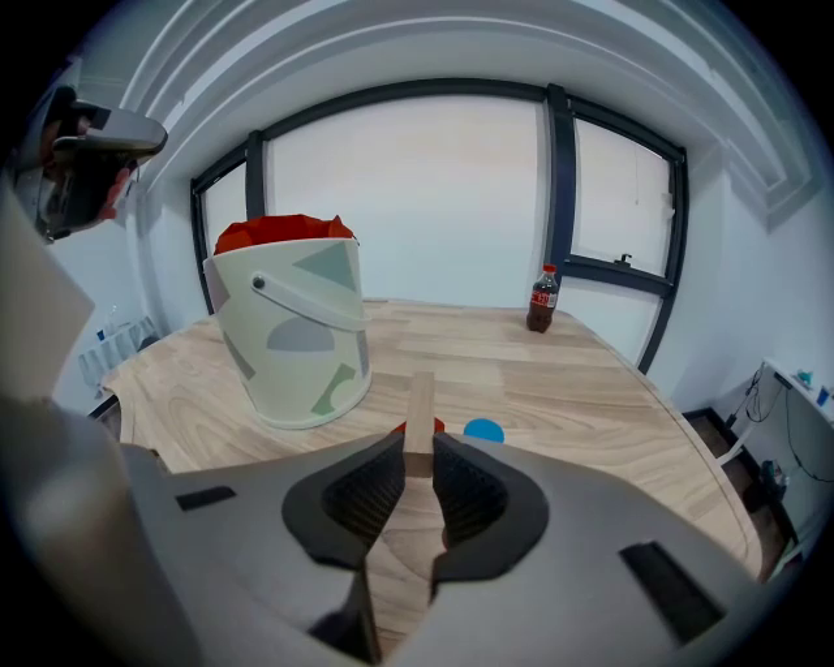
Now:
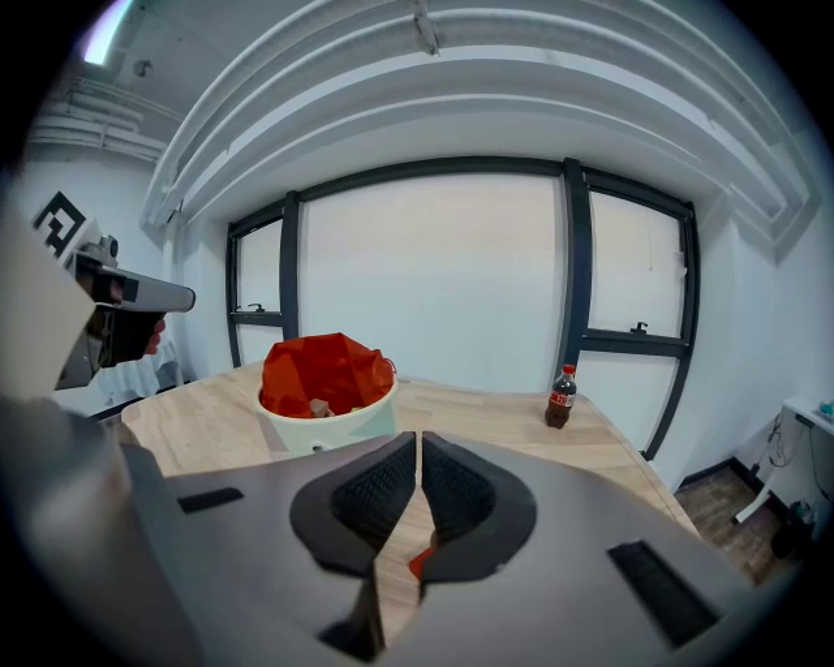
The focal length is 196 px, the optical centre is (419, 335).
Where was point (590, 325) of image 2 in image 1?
[573, 251]
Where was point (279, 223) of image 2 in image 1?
[242, 166]
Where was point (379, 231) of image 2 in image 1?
[350, 158]
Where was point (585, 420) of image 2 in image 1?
[570, 328]
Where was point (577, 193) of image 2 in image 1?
[562, 119]
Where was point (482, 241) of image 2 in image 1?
[460, 163]
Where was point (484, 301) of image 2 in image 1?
[463, 225]
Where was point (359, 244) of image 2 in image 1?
[328, 174]
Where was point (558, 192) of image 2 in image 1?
[541, 118]
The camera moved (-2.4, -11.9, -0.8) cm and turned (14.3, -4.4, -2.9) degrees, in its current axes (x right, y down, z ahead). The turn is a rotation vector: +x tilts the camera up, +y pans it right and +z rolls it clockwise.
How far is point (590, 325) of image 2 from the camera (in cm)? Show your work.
Same point in image 1: (573, 251)
Lens distortion: too large to triangulate
Depth: about 80.4 cm
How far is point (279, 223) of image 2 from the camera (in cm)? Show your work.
Same point in image 1: (242, 166)
Lens distortion: too large to triangulate
Depth: about 116.0 cm
